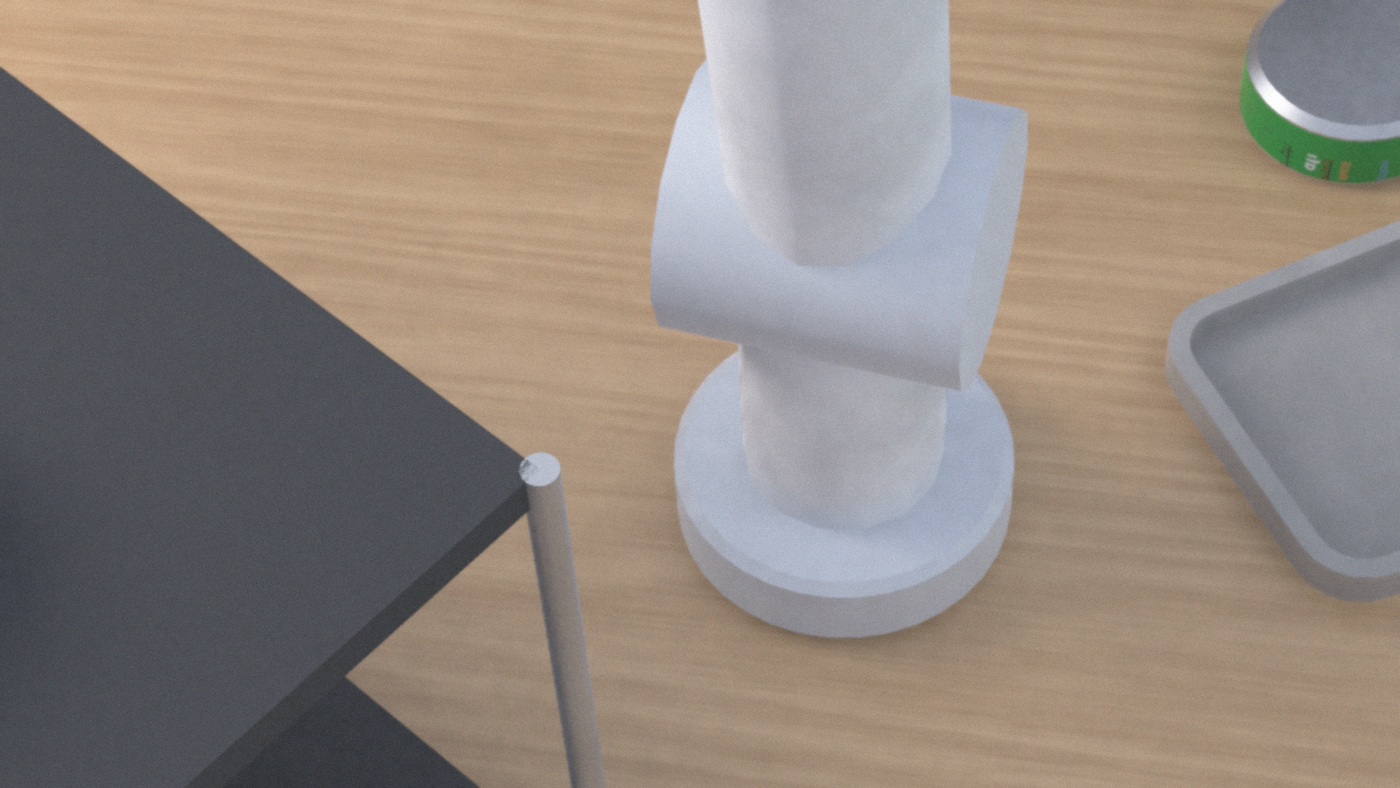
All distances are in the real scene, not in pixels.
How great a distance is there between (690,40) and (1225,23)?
226 millimetres

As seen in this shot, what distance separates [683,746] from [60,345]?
30.7 cm

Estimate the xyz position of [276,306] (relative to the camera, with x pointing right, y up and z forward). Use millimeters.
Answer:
(-119, 25, 811)

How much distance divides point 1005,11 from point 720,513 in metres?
0.305

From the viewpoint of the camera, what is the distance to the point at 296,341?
2.635ft

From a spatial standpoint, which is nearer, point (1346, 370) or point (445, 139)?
point (1346, 370)

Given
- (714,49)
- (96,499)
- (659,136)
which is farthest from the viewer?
(659,136)

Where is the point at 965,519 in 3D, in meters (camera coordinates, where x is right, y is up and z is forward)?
(0.095, -0.045, 1.029)

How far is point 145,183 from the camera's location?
0.840 metres

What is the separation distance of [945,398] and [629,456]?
0.138 metres

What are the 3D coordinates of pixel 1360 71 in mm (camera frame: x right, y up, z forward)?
(263, 128, 1148)

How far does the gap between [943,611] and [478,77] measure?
1.068 ft

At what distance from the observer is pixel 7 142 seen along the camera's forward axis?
85.2cm

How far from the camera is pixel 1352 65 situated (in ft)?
3.773

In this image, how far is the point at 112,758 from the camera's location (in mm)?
726

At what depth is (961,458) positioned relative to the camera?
104.5 cm

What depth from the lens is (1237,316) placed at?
1113mm

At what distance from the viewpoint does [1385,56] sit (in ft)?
3.780

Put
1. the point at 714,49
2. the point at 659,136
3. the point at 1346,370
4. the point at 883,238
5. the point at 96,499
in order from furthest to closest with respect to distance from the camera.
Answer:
the point at 659,136 > the point at 1346,370 > the point at 883,238 > the point at 714,49 > the point at 96,499

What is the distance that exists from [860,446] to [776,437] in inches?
1.20

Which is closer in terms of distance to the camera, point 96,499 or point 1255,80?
point 96,499

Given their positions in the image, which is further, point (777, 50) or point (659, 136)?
point (659, 136)

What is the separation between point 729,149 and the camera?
2.880ft
